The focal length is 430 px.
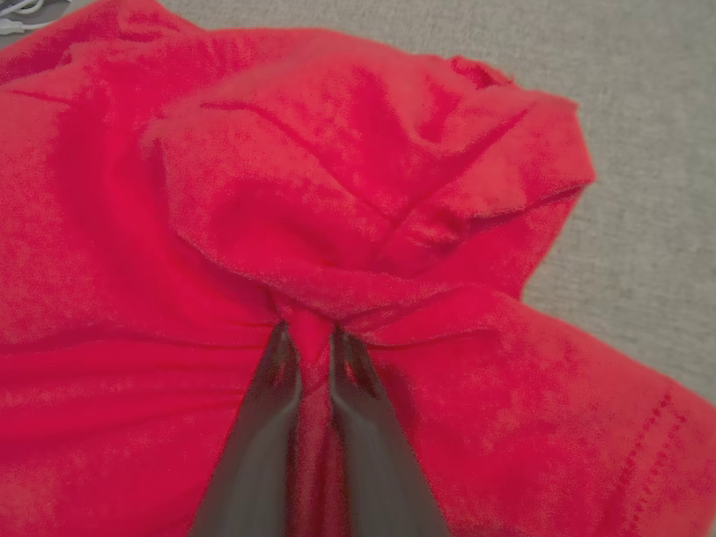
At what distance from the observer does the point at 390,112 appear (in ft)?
0.348

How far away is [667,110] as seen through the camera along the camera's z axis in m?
0.149

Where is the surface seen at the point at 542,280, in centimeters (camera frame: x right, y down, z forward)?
(5.0, 0.3, 12.4)

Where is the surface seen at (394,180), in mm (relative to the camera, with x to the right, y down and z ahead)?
(9, -21, 107)

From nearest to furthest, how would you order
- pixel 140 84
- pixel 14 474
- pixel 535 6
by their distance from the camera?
pixel 14 474 → pixel 140 84 → pixel 535 6

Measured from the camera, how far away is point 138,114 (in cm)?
11.6

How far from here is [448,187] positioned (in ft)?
0.352

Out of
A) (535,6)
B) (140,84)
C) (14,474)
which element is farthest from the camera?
(535,6)

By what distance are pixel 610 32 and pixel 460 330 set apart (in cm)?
13.8

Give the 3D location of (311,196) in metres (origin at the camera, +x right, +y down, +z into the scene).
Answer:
(-0.011, -0.017, 0.101)

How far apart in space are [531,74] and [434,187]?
78mm

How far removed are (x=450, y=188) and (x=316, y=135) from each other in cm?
3.5

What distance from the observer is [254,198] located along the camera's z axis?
0.329 feet

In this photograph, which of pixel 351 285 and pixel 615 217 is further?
pixel 615 217

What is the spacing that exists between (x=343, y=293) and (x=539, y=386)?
0.152 feet

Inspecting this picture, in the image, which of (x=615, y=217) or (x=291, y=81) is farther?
(x=615, y=217)

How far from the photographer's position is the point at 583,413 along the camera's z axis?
95 millimetres

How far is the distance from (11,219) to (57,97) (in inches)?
1.46

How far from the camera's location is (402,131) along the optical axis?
0.106m

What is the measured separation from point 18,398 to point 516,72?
17.6 centimetres

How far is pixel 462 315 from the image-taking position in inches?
3.94

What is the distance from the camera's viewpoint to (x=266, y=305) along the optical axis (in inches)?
4.08

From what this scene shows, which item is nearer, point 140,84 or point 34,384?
point 34,384
